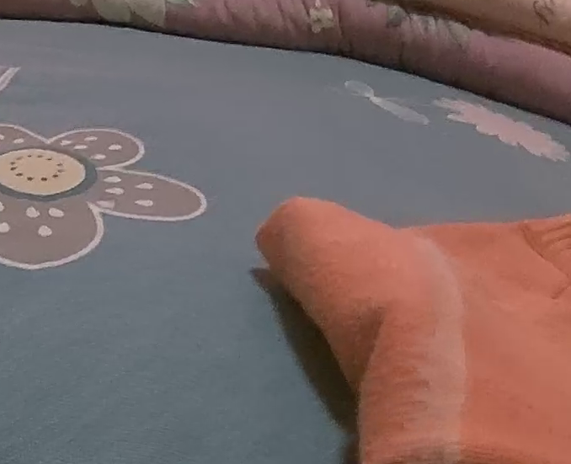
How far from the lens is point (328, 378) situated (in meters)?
0.207

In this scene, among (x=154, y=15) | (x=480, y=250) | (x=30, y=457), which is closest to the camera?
(x=30, y=457)

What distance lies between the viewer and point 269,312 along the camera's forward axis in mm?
235

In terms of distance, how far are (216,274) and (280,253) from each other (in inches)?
1.40

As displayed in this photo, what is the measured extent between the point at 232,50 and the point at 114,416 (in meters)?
0.576

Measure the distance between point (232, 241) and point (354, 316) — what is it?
109 mm

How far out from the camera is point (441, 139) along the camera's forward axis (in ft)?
1.681

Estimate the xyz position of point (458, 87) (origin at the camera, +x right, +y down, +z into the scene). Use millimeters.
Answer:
(227, -192, 786)

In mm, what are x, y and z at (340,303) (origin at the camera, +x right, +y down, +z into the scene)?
(17, 22, 190)

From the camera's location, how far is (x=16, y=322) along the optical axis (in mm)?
199

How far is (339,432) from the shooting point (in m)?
0.184

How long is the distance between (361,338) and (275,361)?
42 millimetres

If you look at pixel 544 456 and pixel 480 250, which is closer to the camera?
pixel 544 456

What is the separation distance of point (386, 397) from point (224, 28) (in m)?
0.679

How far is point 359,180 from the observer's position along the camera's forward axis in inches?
14.94

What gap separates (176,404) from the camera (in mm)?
180

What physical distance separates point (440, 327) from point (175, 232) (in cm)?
14.4

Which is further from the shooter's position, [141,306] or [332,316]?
[141,306]

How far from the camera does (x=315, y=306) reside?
0.659ft

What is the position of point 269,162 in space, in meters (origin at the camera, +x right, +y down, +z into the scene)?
(-0.010, -0.043, 0.380)

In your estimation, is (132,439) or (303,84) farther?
(303,84)

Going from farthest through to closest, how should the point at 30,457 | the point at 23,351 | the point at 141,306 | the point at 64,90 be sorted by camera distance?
1. the point at 64,90
2. the point at 141,306
3. the point at 23,351
4. the point at 30,457

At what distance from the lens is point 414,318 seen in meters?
0.173
